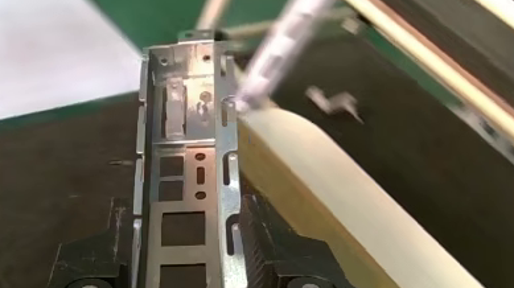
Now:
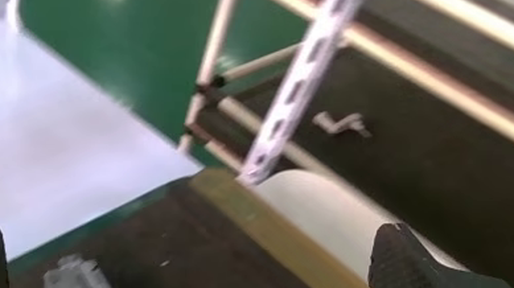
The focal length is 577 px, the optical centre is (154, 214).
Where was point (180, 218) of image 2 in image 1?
hidden
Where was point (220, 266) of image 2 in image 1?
hidden
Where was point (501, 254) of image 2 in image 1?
[471, 256]
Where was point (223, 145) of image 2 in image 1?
hidden
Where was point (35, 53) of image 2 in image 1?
out of view
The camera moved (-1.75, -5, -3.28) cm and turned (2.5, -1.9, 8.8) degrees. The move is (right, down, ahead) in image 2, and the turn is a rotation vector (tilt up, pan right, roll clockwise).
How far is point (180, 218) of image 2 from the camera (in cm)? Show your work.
In image 1: hidden, so can't triangulate
Depth by eye ≈ 45.1 cm
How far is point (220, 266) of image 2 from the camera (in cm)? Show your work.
In image 1: hidden, so can't triangulate
Depth by eye ≈ 42.6 cm
